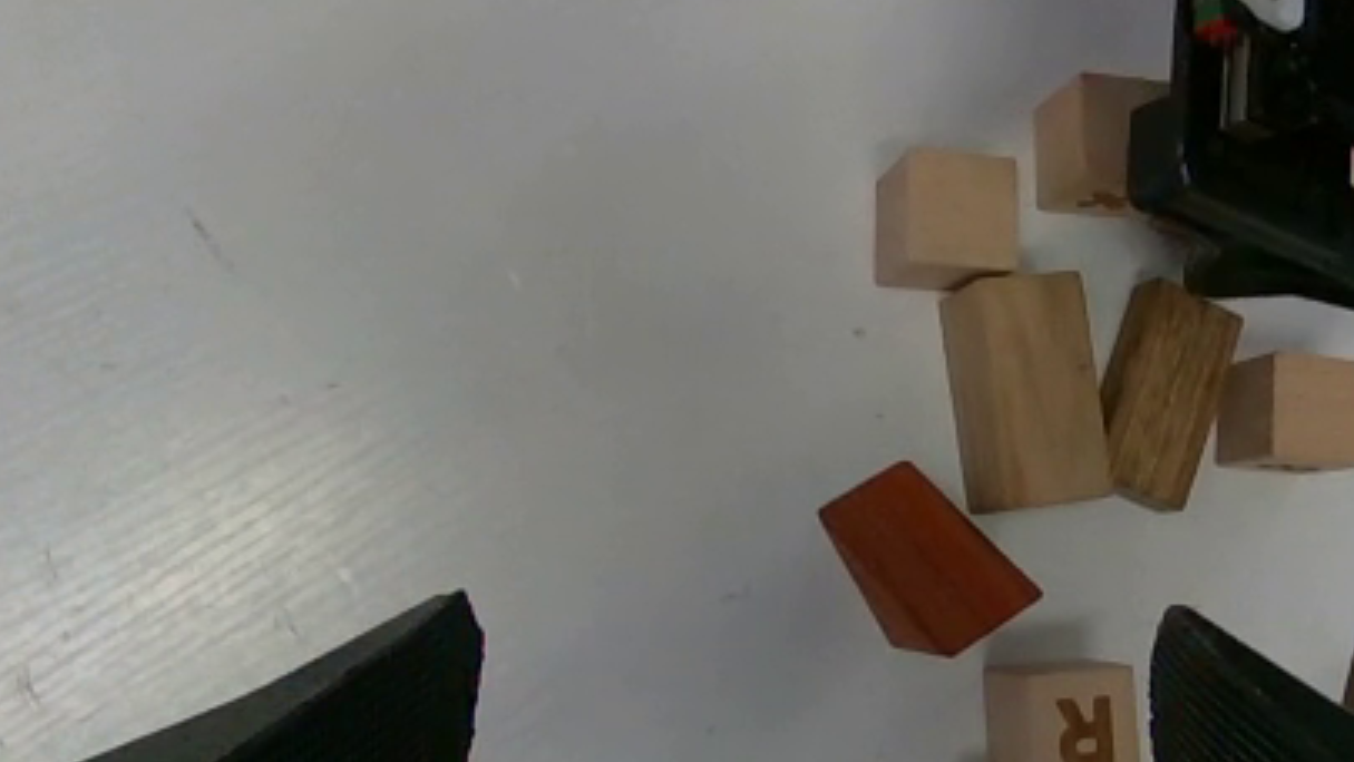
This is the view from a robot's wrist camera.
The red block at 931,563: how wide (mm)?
33 mm
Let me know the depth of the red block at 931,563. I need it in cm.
32.8 cm
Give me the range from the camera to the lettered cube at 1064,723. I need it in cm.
32.9 cm
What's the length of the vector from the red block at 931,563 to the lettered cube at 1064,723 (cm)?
5.3 cm
